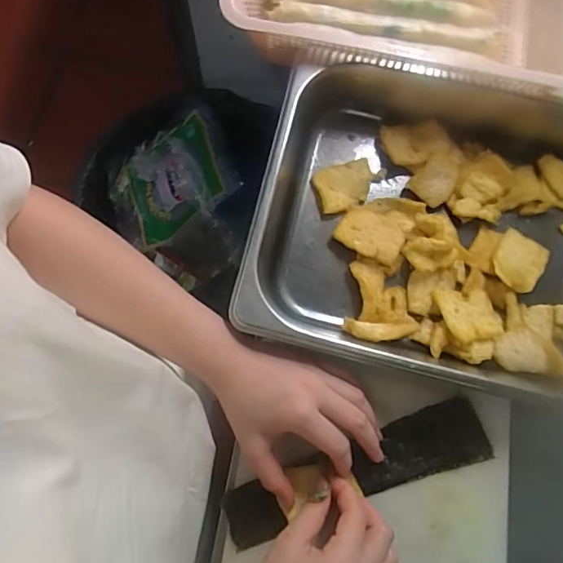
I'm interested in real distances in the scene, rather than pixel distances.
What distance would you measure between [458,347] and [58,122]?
1537 millimetres

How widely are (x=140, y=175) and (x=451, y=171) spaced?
1.989ft

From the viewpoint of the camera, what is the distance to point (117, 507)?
26.1 cm

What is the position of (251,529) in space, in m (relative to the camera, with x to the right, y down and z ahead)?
(-0.024, 0.190, 0.398)

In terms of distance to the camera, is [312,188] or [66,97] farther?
[66,97]

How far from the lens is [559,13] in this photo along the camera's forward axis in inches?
19.31

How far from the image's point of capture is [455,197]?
46.2 cm

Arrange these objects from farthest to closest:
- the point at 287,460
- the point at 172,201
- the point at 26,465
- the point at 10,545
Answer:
the point at 172,201
the point at 287,460
the point at 26,465
the point at 10,545

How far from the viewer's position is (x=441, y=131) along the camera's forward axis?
470 mm

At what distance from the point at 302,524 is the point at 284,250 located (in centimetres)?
22.3

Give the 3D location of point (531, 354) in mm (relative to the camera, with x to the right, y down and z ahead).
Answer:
(211, 60, 431)

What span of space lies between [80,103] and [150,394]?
1509 millimetres

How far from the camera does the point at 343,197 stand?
1.536ft

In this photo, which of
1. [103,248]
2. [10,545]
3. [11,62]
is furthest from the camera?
[11,62]

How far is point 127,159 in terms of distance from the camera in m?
0.938

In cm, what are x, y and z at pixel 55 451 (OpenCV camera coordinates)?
(-10.1, 7.5, 22.2)

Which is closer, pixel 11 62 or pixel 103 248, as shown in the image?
pixel 103 248

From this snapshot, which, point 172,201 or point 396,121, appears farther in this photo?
point 172,201

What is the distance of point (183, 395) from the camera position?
368 mm

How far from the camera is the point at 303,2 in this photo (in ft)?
1.455

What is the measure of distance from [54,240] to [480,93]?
0.379 metres

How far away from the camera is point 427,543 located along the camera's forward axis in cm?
40.7

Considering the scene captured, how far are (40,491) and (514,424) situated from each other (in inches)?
15.64
